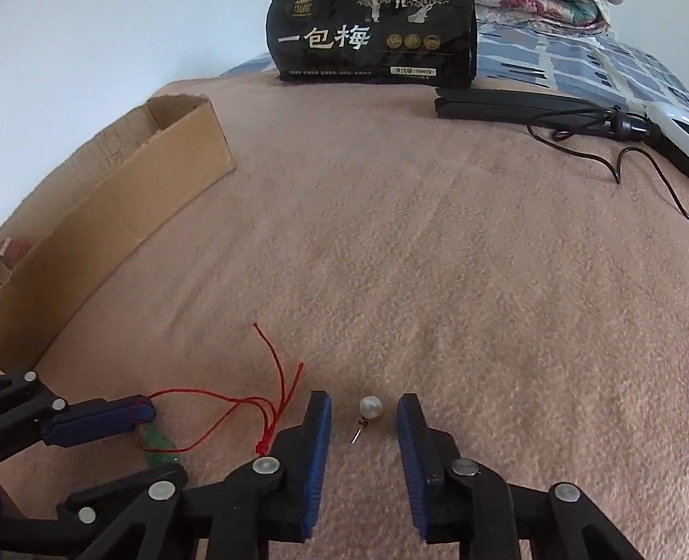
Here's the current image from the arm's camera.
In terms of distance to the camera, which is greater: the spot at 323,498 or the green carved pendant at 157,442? the green carved pendant at 157,442
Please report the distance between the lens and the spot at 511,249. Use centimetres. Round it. 16 cm
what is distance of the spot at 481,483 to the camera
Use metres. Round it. 0.06 m
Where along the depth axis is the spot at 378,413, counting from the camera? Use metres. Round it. 0.12 m
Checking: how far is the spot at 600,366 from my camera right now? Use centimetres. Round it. 11 cm
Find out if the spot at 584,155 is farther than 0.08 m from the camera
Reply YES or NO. YES
